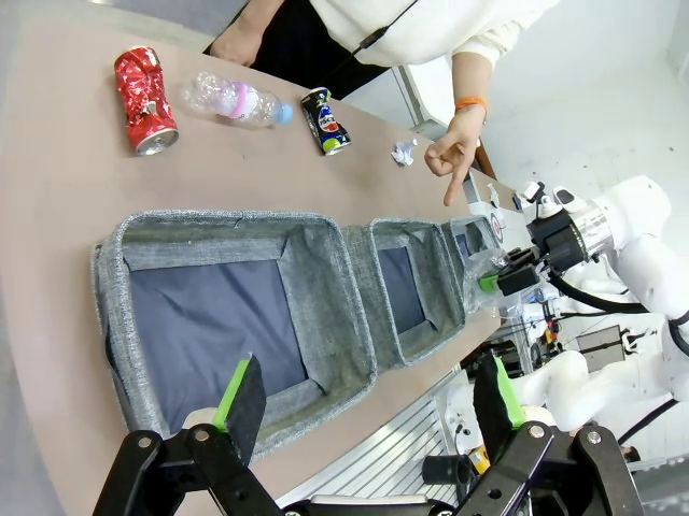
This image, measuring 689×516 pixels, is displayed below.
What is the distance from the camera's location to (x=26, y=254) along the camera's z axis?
0.261 meters

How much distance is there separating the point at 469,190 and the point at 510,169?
6.658 ft

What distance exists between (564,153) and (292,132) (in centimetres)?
359.3

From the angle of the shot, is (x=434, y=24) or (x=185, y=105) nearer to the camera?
(x=185, y=105)

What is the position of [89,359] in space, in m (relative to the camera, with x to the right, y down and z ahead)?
(-0.232, 0.086, 0.288)

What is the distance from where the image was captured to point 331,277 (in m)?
0.491

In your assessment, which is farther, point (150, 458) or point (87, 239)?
point (87, 239)

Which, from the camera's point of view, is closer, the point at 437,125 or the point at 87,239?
the point at 87,239

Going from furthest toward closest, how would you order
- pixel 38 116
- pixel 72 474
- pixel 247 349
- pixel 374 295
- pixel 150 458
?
pixel 374 295 → pixel 247 349 → pixel 38 116 → pixel 72 474 → pixel 150 458

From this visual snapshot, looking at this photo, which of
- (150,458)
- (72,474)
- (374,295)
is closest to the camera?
(150,458)

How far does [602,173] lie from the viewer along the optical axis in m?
3.095

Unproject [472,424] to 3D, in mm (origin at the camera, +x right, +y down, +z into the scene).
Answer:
(341, 447, 985)

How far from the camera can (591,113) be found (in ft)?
10.099

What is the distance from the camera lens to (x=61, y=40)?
31.1 centimetres

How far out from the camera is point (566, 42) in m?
2.510

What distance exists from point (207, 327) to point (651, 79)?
164.88 inches

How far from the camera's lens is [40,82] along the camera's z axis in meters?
0.288

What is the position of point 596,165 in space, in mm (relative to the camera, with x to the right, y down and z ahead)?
(2364, -939, 3123)

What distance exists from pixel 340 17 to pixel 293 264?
511 mm

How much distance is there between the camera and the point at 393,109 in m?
1.625

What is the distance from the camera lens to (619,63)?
2.693 meters

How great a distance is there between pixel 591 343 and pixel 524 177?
1.944 m

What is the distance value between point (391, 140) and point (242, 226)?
1.918 ft
